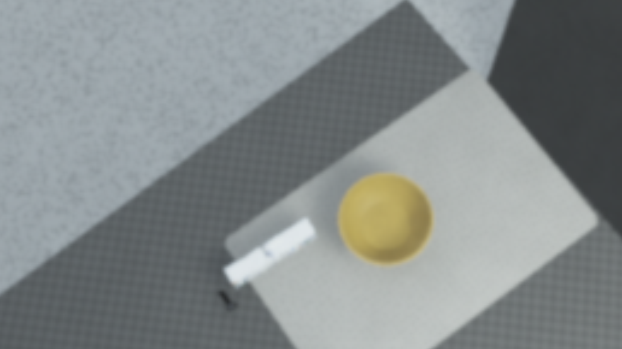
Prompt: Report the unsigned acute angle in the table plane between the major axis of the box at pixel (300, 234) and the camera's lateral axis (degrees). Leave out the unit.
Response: 32

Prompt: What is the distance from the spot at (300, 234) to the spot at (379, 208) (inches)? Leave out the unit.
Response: 4

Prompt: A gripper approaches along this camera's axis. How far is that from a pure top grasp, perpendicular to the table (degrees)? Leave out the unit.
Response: 16

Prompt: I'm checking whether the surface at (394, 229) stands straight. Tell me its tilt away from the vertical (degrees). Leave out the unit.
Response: 88

